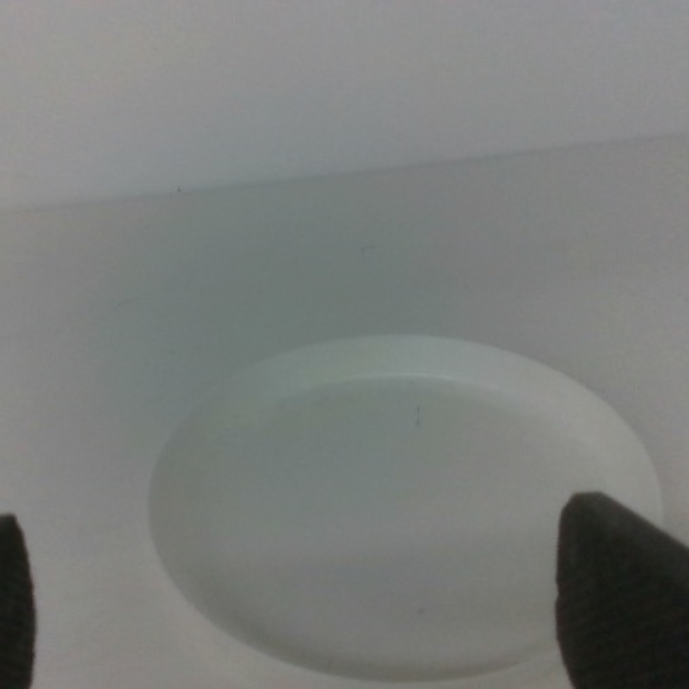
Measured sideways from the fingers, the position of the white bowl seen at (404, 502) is 4.8 centimeters right.
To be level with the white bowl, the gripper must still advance 19.5 centimeters.
